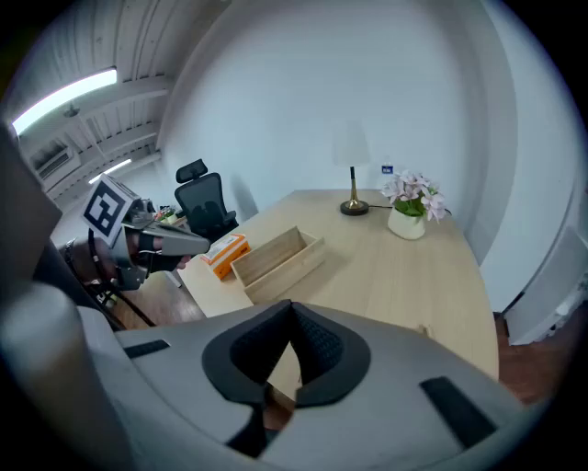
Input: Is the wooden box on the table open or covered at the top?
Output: The wooden box is open at the top.
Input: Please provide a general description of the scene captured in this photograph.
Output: The photograph shows an indoor room with pale walls, in which a light wooden table holds a lamp, a pot of flowers, a wooden box and an orange and white package. A black office chair stands in the background, and another gripper-like device bearing a black and white marker is visible on the left. Parts of the gripper carrying the camera occupy the foreground.
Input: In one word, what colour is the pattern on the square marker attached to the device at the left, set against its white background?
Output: Black
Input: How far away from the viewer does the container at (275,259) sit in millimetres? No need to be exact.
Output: 406
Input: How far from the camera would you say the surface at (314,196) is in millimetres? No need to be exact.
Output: 878
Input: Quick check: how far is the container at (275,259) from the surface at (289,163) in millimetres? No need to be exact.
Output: 864
